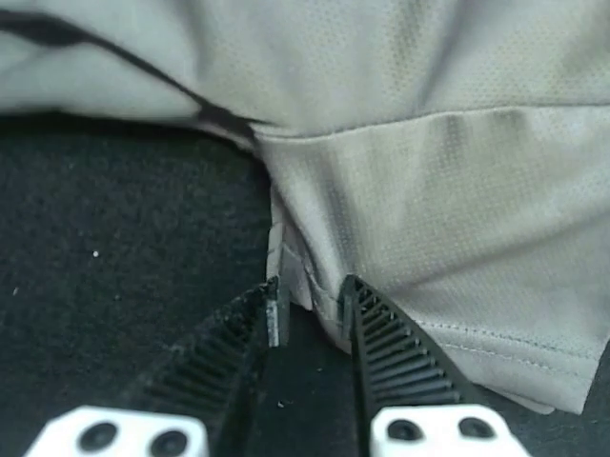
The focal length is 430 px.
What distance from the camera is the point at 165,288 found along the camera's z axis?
0.455ft

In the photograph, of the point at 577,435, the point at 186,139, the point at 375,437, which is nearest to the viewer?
the point at 375,437

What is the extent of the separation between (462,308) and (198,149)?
108mm

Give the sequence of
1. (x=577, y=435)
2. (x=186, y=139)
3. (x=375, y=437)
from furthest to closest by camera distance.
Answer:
(x=577, y=435), (x=186, y=139), (x=375, y=437)

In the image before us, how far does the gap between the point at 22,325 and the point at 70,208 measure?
44 mm

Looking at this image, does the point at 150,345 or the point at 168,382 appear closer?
the point at 168,382

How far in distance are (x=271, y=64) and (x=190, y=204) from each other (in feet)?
0.158

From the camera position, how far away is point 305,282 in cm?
15.3

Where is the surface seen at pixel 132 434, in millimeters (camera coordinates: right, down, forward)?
(-33, 42, 85)

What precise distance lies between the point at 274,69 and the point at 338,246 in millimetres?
61

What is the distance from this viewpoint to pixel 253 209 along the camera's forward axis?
0.433 feet

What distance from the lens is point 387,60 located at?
13.2 cm

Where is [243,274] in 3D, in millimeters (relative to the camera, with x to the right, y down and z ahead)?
(-18, 17, 138)

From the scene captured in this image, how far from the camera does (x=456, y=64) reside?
13.7 cm

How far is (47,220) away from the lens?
0.131 m

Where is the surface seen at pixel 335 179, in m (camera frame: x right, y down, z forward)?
(0.012, -0.014, 0.140)

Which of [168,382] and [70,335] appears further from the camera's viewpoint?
[70,335]

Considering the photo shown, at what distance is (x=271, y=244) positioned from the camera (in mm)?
140

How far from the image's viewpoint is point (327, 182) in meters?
0.141

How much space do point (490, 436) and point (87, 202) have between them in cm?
12.0

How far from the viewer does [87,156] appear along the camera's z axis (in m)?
0.126

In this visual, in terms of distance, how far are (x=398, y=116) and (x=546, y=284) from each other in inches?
3.25
